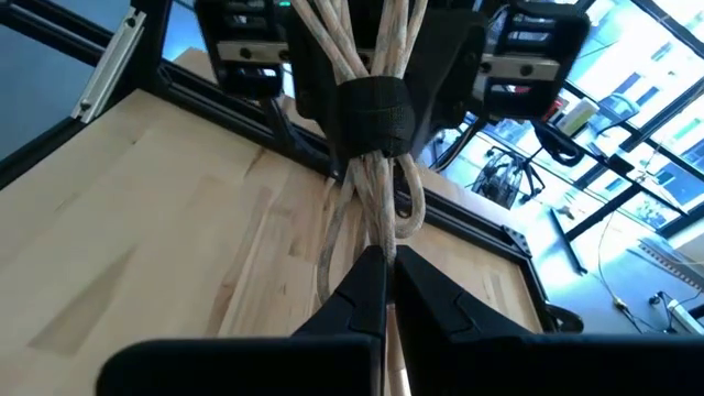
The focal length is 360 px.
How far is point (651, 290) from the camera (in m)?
3.230
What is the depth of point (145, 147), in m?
0.442
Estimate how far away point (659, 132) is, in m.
3.718
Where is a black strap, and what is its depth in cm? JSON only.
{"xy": [369, 110], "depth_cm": 9.9}
